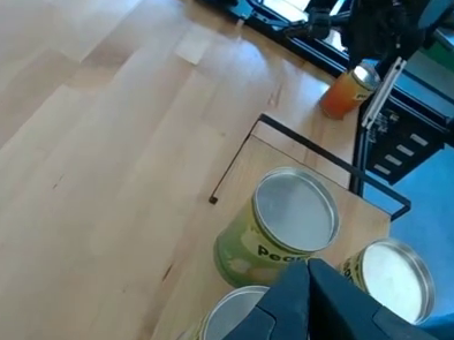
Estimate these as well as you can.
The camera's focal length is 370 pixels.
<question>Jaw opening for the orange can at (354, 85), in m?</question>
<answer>around 0.066 m</answer>
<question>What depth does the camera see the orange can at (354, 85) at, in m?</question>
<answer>around 0.697 m</answer>
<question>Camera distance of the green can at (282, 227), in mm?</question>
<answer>around 258 mm</answer>
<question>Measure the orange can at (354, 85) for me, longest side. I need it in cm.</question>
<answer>around 12.0 cm</answer>
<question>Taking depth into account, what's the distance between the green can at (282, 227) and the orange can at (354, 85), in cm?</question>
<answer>around 52.5 cm</answer>
